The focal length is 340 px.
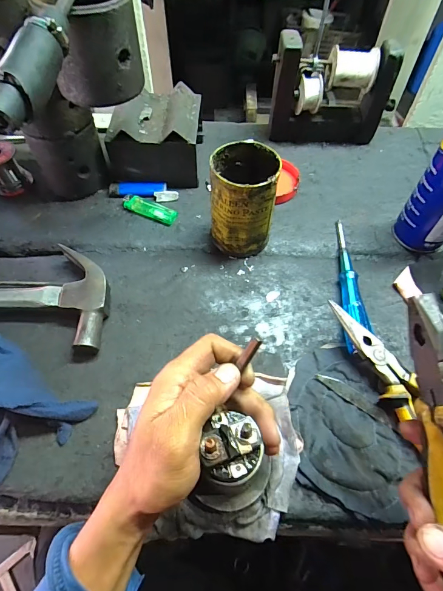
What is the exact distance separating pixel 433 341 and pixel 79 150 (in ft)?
1.456

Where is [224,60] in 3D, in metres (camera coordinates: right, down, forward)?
(0.019, -1.663, 2.430)

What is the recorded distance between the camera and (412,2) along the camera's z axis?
81.8 cm

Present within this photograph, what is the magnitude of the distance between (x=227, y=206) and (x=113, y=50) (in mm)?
175

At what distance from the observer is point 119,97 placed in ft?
1.136

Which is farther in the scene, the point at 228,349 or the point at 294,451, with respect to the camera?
the point at 294,451

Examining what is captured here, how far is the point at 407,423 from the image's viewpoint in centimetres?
24.3

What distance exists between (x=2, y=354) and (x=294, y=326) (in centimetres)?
30.4

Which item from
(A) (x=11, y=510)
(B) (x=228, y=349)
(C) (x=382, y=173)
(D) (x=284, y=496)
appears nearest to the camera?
(B) (x=228, y=349)

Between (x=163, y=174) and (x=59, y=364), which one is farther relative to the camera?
(x=163, y=174)

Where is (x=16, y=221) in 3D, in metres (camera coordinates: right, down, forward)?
(-0.280, -0.101, 0.469)

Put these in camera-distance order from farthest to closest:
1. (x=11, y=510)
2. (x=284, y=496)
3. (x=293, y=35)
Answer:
(x=293, y=35) → (x=11, y=510) → (x=284, y=496)

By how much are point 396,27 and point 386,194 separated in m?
0.656

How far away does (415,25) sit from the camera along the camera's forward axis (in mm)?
855

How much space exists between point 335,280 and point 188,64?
8.638ft

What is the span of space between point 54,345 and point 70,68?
0.278 meters

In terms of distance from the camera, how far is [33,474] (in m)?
0.309

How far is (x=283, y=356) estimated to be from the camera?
37.0 centimetres

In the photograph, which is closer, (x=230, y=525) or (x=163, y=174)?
(x=230, y=525)

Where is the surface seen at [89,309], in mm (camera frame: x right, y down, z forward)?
(-144, 16, 375)

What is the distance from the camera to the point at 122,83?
1.114 feet

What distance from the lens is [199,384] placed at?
0.750 feet

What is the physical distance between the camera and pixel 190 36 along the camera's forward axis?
232.1 centimetres
